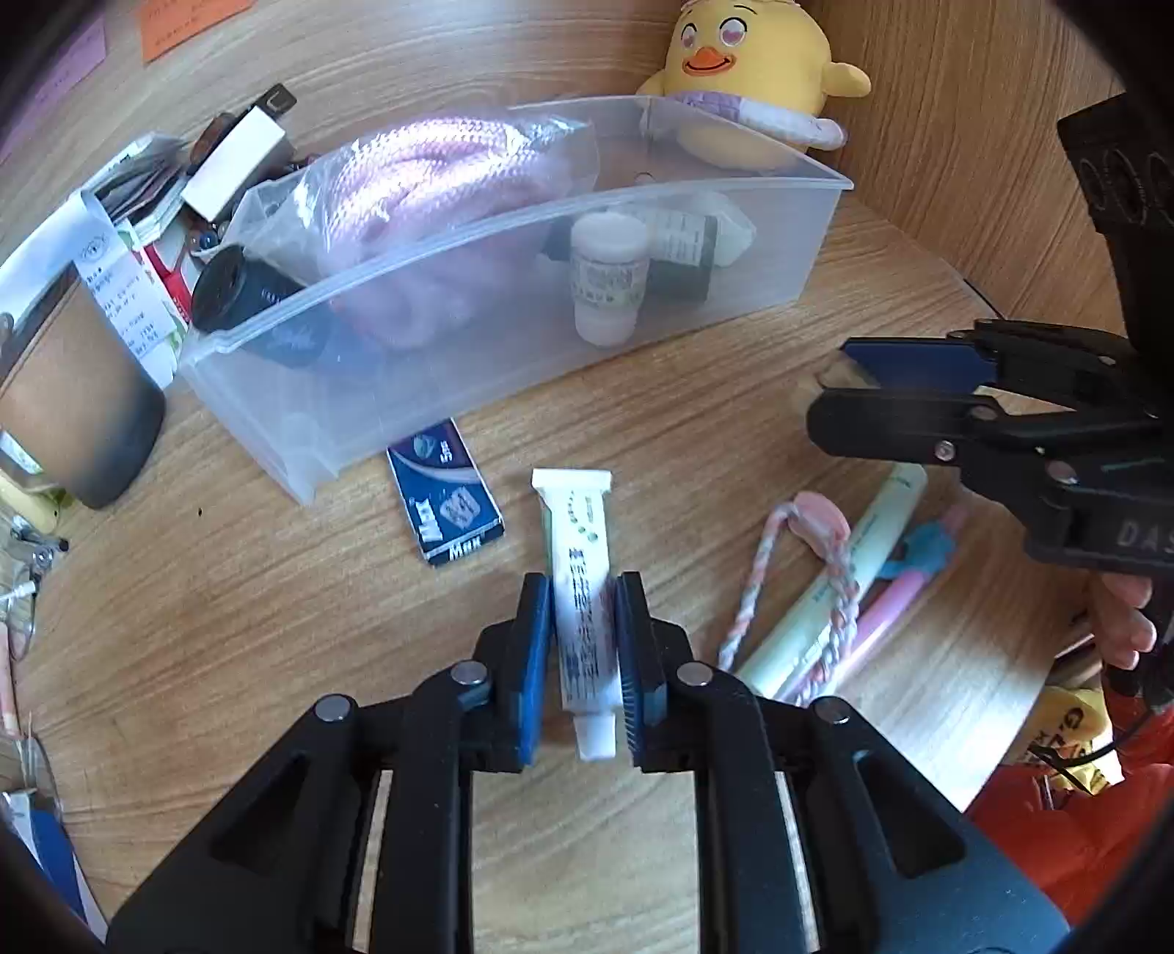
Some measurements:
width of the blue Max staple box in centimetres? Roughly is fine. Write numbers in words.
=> three centimetres
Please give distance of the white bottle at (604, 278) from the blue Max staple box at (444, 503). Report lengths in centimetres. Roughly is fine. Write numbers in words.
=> nine centimetres
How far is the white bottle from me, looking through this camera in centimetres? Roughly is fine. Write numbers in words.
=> fourteen centimetres
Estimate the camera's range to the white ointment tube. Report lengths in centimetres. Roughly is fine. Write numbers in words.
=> twelve centimetres
